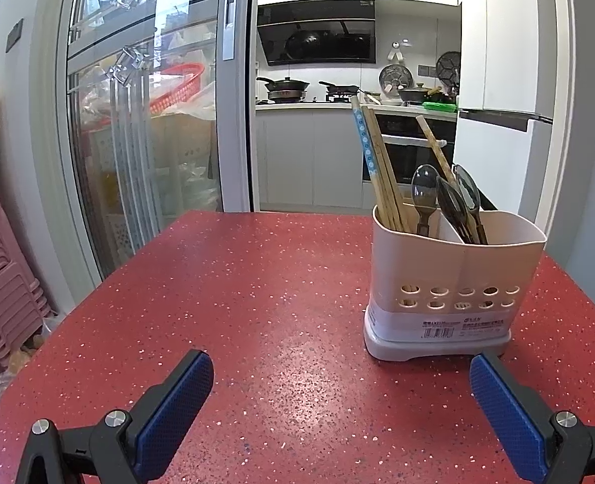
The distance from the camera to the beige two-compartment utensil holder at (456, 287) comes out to 16.8 centimeters.
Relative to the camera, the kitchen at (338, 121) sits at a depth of 187.4 centimeters.
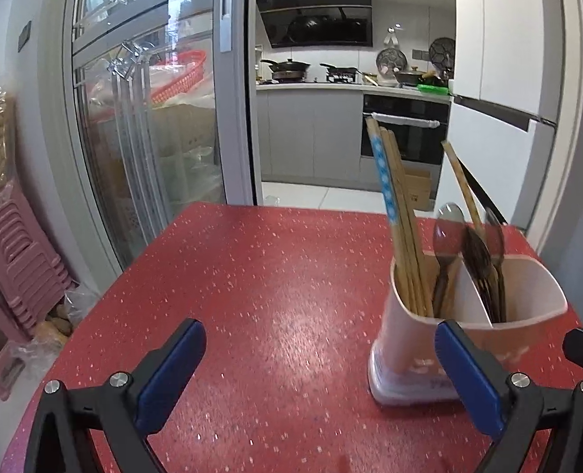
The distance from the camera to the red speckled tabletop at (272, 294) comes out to 27.6 centimeters.
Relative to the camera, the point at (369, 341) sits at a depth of 21.6 centimeters.
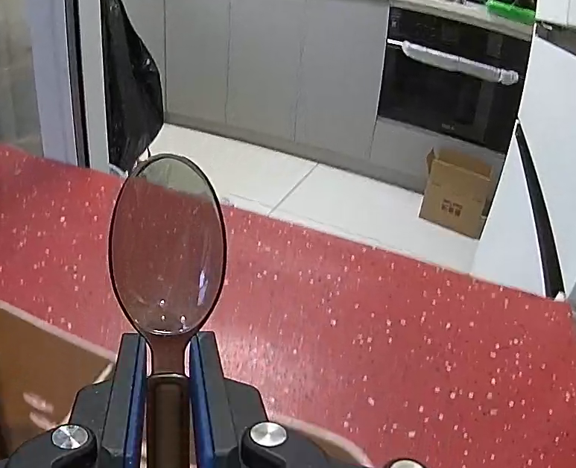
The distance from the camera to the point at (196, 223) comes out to 10.9 centimeters.
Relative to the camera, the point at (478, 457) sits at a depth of 26.0 centimeters.
